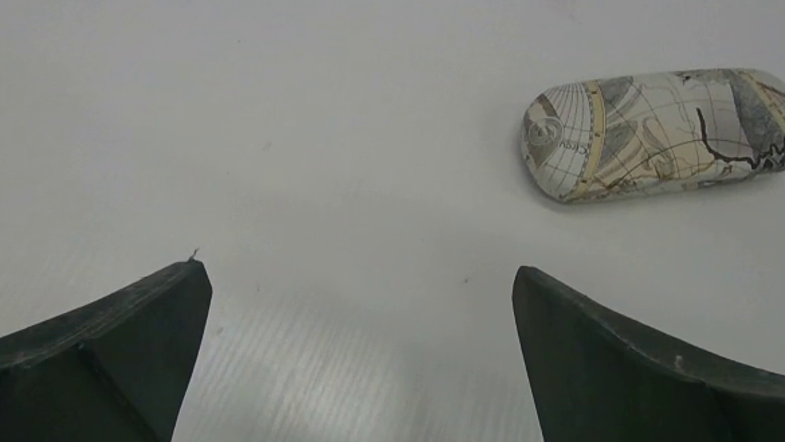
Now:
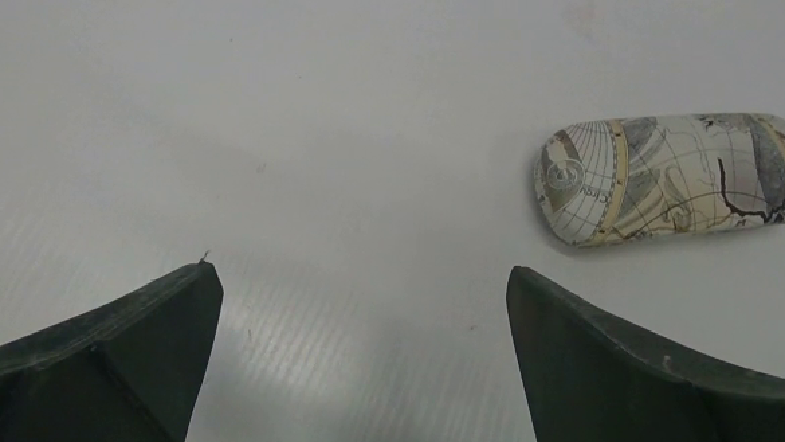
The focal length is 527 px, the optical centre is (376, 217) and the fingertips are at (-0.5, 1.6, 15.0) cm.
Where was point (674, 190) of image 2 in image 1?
[653, 139]
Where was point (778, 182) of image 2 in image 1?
[763, 128]
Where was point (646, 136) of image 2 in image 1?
[622, 92]
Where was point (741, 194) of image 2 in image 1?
[724, 140]
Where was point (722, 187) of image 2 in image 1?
[703, 135]
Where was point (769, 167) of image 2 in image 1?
[752, 114]
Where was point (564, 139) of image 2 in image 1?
[542, 100]
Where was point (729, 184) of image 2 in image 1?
[710, 132]
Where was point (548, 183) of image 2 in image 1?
[530, 141]
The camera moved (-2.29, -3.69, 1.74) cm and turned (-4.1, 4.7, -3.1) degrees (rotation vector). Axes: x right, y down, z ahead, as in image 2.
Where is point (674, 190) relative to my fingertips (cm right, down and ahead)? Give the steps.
Match in image 1: (653, 139)
Lens distortion: small
With the camera's turn undone = (653, 139) rotated by (4.1, -4.7, 3.1) degrees = (608, 117)
Parallax in y = 117 − 190 = -73 px
Pixels from centre = 117 − 217 = -100 px
Depth = (focal length × move down − pixels from centre × move ahead) ÷ parallax = (527 × (-3.69) − (-100) × 1.74) ÷ (-73) = (-1944.63 − (-174)) ÷ (-73) = -1770.63 ÷ (-73) = 24.3 cm
Right of the camera ≈ 14.0 cm
Down from the camera ≈ -1.3 cm
Offset = (right, down, depth) − fingertips = (14.0, -1.3, 24.3) − (-0.5, 1.6, 15.0) = (14.5, -2.9, 9.3) cm
If I closed now, would that point be between the fingertips? no
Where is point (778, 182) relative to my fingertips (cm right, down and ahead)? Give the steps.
Match in image 1: (763, 128)
Lens distortion: small
With the camera's turn undone = (763, 128) rotated by (4.1, -4.7, 3.1) degrees = (709, 114)
Parallax in x = 709 − 778 = -69 px
Pixels from centre = 709 − 376 = 333 px
Depth = (focal length × move right − pixels from centre × move ahead) ÷ parallax = (527 × (-2.29) − 333 × 1.74) ÷ (-69) = (-1206.83 − 579.42) ÷ (-69) = -1786.25 ÷ (-69) = 25.9 cm
Right of the camera ≈ 20.1 cm
Down from the camera ≈ -1.8 cm
Offset = (right, down, depth) − fingertips = (20.1, -1.8, 25.9) − (-0.5, 1.6, 15.0) = (20.6, -3.4, 10.9) cm
If I closed now, would that point be between the fingertips? no
